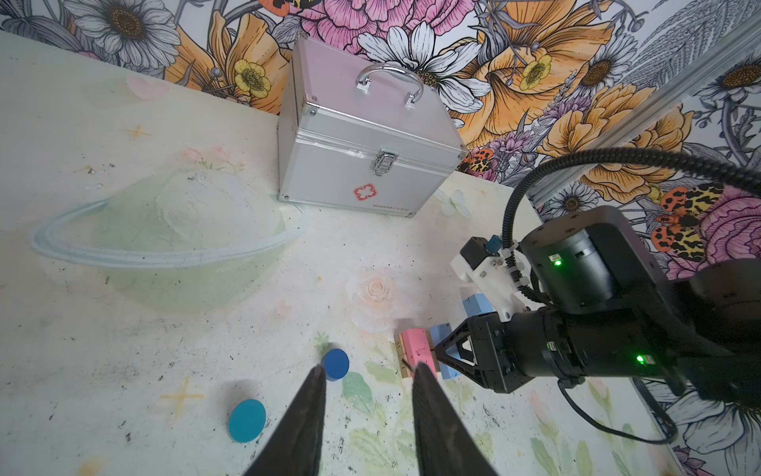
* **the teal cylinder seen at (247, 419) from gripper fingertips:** 0.203 metres
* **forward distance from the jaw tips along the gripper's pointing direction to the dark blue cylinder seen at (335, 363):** 0.146 metres
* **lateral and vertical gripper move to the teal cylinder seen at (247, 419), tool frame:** Left: 0.106 metres, down: 0.154 metres
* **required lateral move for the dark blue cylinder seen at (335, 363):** Left
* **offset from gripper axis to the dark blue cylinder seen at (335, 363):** Left: 0.038 metres, down: 0.174 metres
